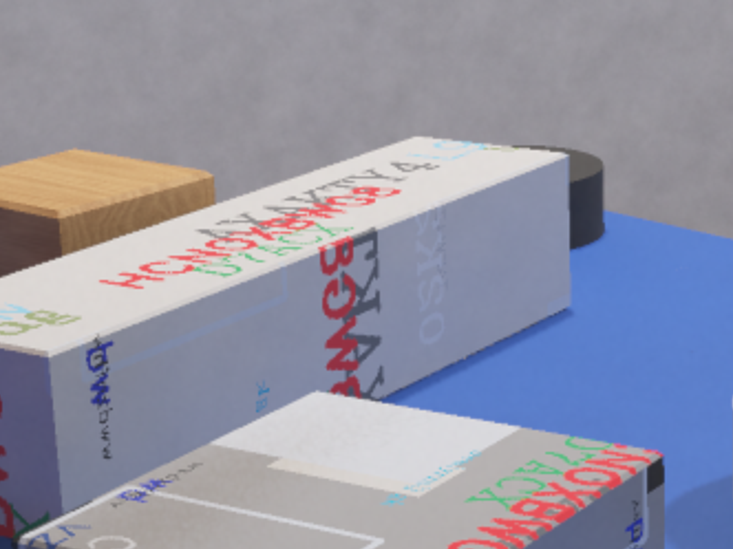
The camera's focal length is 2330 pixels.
### what is distance of the spot at (x=453, y=393) to the camera
Measure in metres.
Looks like 0.521 metres.

### what is distance of the spot at (x=394, y=519) to the camera
Measure in metres.
About 0.370 metres from the camera.

### whats closer to the camera the spot at (x=422, y=188) or the spot at (x=60, y=543)
The spot at (x=60, y=543) is closer to the camera.

### i need the depth for the spot at (x=73, y=208)
Measure in metres.
Maybe 0.508 metres.

